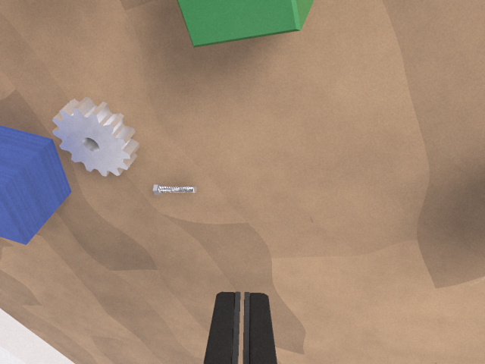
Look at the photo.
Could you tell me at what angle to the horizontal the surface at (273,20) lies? 0°
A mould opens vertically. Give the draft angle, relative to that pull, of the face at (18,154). 0°
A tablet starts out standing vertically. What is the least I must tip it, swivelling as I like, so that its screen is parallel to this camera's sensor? 44°
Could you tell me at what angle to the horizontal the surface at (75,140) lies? 0°
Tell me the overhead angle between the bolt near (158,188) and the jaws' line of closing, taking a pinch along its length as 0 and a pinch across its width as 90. 16°
